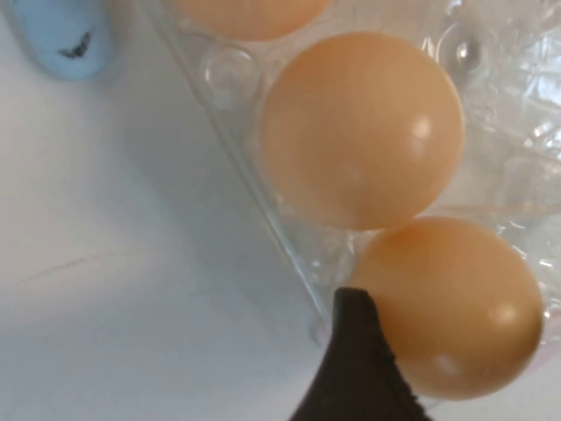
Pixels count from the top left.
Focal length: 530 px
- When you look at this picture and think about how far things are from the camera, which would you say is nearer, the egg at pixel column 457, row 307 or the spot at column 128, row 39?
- The egg at pixel column 457, row 307, by the look of it.
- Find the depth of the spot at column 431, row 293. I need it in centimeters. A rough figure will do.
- 10 centimeters from the camera.
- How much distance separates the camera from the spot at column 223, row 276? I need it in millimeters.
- 144 millimeters.
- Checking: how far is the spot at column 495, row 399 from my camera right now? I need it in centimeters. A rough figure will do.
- Somewhere near 16 centimeters.
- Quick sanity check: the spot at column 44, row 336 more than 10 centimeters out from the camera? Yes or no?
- yes
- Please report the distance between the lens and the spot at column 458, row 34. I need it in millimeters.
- Maybe 140 millimeters.
